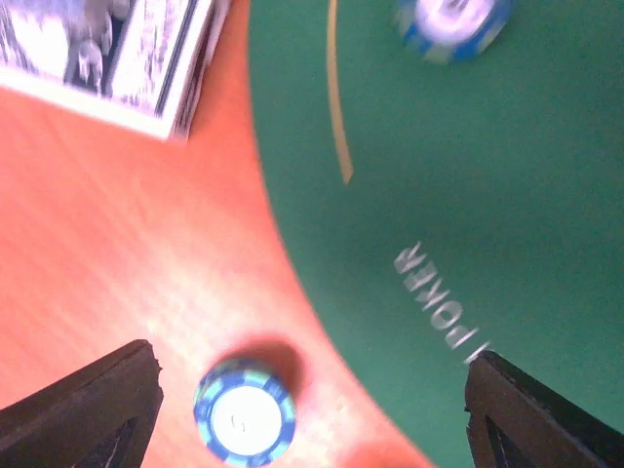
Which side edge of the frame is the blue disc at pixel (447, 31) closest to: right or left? right
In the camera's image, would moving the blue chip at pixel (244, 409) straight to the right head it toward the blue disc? yes
